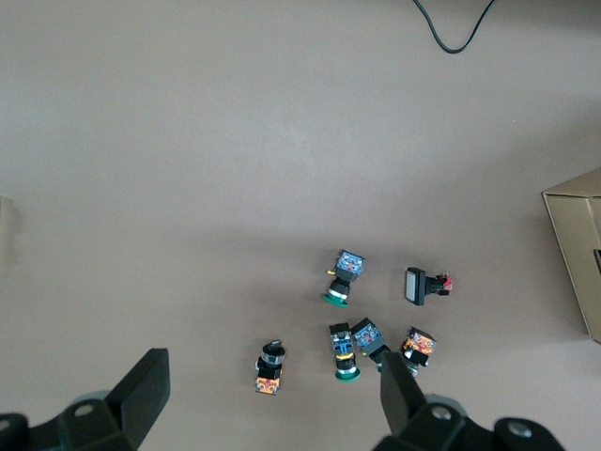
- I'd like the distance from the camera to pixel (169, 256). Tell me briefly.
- Maybe 54.7 centimetres.
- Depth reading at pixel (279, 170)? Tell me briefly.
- Somewhere near 53.2 centimetres.
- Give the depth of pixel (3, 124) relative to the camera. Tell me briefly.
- 52.7 centimetres, roughly.
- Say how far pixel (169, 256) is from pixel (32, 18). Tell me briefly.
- ~38.7 centimetres
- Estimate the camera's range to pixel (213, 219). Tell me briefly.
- Estimated at 54.0 centimetres.
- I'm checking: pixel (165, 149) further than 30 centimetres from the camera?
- yes
